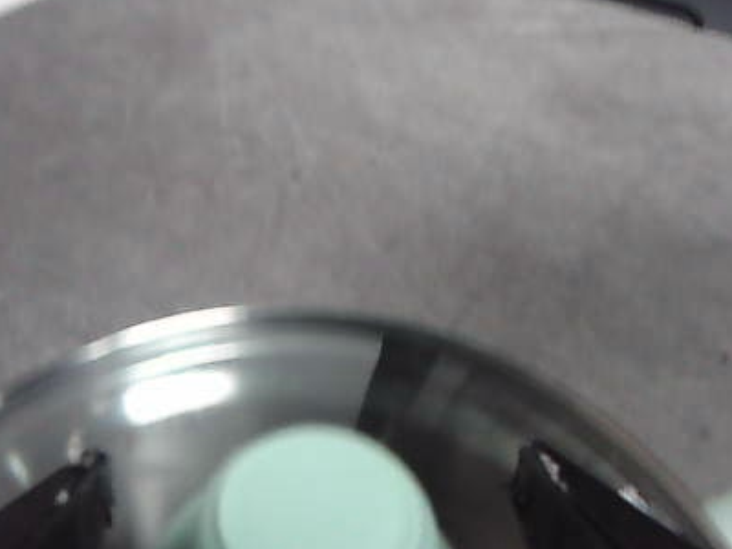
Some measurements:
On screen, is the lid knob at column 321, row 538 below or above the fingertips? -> below
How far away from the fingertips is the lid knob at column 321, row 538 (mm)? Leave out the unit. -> 30
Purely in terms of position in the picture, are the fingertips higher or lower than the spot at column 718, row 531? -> higher
